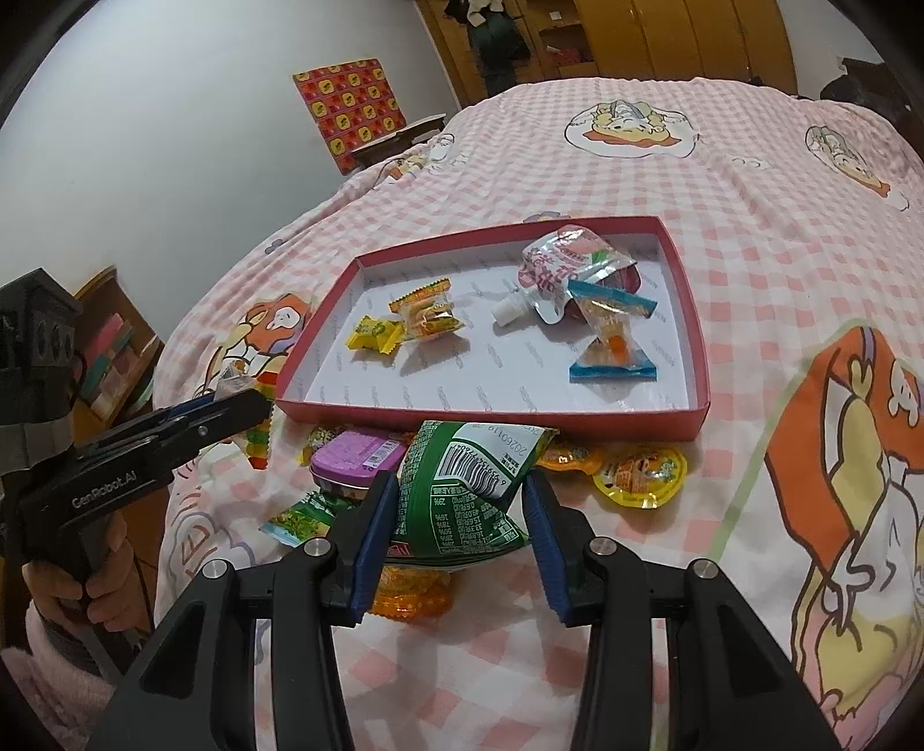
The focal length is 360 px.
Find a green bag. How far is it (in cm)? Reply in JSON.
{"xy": [468, 497], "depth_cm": 10.3}
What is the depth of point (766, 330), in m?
0.16
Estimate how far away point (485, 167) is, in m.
0.51
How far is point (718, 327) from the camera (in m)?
0.18
